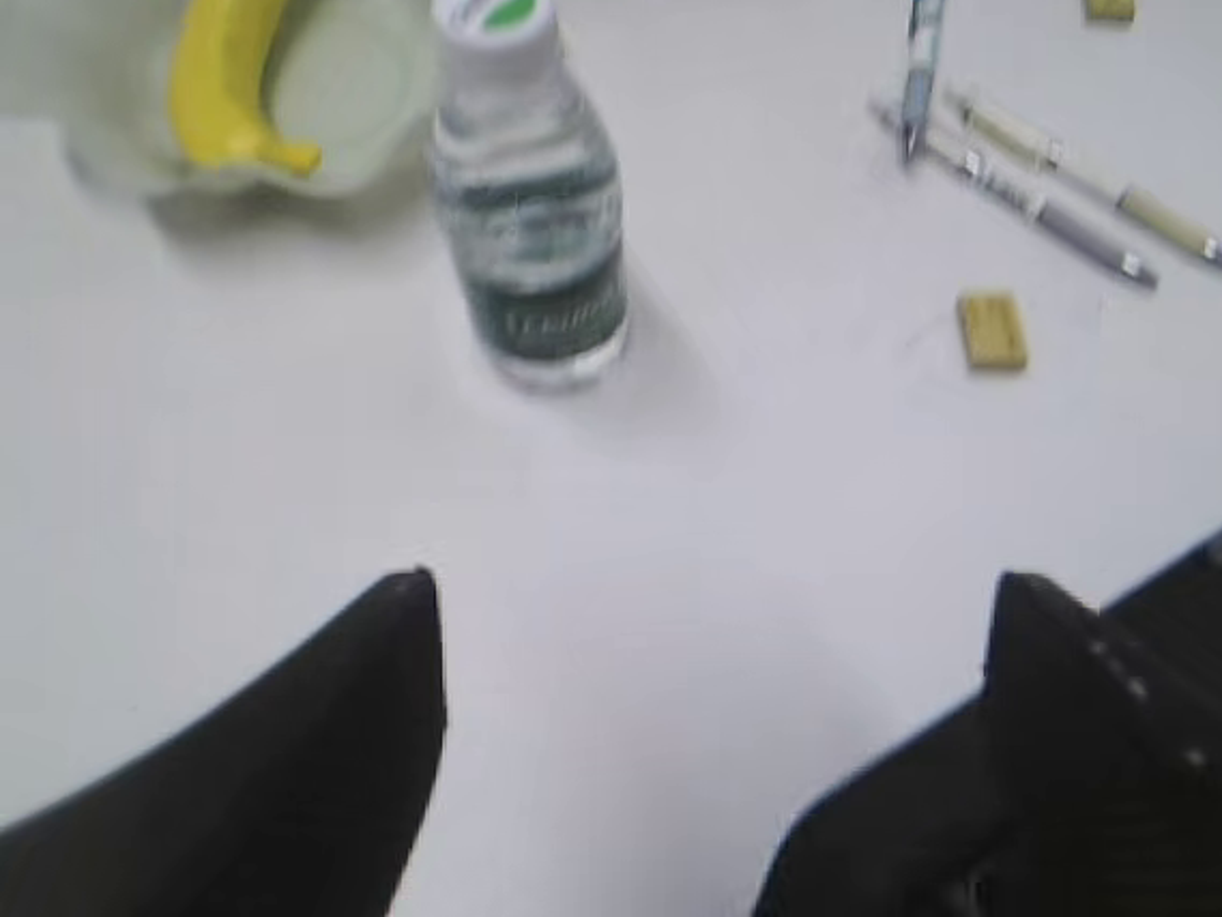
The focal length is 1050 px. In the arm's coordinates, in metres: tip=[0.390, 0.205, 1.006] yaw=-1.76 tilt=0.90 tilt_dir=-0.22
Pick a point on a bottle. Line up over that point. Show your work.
Bottle: at (527, 209)
Going straight down, the gripper lands at: (663, 860)
Gap right in the image ≈ -0.045 m
Gap up in the image ≈ 0.157 m
Image right, in the arm's axes = (cos(yaw), sin(yaw)) = (cos(-1.76), sin(-1.76)) = (-0.188, -0.982)
Image up, in the arm's axes = (-sin(yaw), cos(yaw)) = (0.982, -0.188)
Move = gap right * image right + gap up * image up = -0.045 * (-0.188, -0.982) + 0.157 * (0.982, -0.188) = (0.163, 0.015) m
Goal = tip + move = (0.390, 0.205) + (0.163, 0.015) = (0.553, 0.220) m
Distance to move = sqrt(0.163^2 + 0.015^2) = 0.164 m
Lined up before moving (within 0.02 m)? 0.164 >= 0.02, so no
